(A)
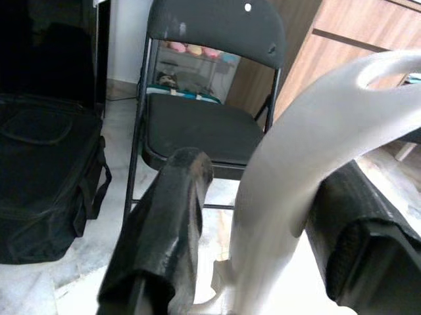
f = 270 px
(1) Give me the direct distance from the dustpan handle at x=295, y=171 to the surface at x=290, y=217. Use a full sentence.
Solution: distance from the dustpan handle at x=295, y=171 to the surface at x=290, y=217 is roughly 15 mm
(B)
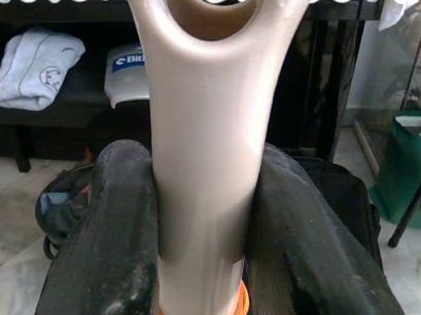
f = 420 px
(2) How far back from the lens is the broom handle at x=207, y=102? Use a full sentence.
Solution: The broom handle at x=207, y=102 is at a depth of 66 mm.
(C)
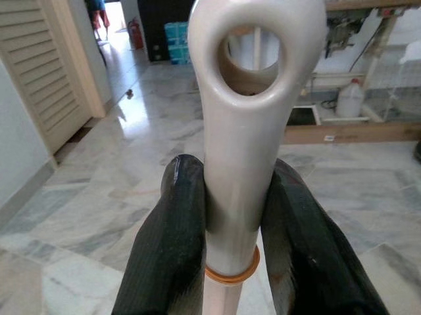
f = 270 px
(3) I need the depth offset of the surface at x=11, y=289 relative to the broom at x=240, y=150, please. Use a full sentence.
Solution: The surface at x=11, y=289 is more remote from the camera than the broom at x=240, y=150 by 814 mm.
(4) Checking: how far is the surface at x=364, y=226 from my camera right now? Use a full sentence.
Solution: From the viewpoint of this photo, the surface at x=364, y=226 is 981 mm away.
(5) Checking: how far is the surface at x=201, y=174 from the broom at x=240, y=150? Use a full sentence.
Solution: The straight-line distance between the surface at x=201, y=174 and the broom at x=240, y=150 is 20 mm.
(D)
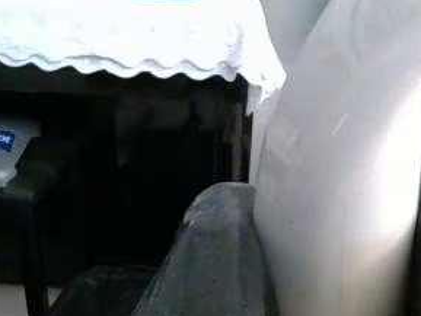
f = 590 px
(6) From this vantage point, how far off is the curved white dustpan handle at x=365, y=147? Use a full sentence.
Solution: Judging by eye, the curved white dustpan handle at x=365, y=147 is 63 mm from the camera.
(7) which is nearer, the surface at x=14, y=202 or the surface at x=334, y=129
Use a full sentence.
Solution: When the surface at x=14, y=202 and the surface at x=334, y=129 are compared by distance to the camera, the closer is the surface at x=334, y=129.
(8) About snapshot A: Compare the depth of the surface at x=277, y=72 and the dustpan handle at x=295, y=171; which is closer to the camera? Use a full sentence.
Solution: Of the surface at x=277, y=72 and the dustpan handle at x=295, y=171, the camera is closer to the dustpan handle at x=295, y=171.
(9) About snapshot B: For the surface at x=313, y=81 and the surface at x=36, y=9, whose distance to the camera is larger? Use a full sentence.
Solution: Of the pair the surface at x=313, y=81 and the surface at x=36, y=9, the one farther out is the surface at x=313, y=81.
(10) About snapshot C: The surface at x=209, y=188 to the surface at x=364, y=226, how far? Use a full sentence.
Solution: In the real scene, the surface at x=209, y=188 and the surface at x=364, y=226 are separated by 1093 mm, point to point.
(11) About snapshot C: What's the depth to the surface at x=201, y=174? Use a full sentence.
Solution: Measured from the camera, the surface at x=201, y=174 is 84 mm away.
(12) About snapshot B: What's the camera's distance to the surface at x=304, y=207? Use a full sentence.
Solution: Judging by eye, the surface at x=304, y=207 is 75 mm from the camera.
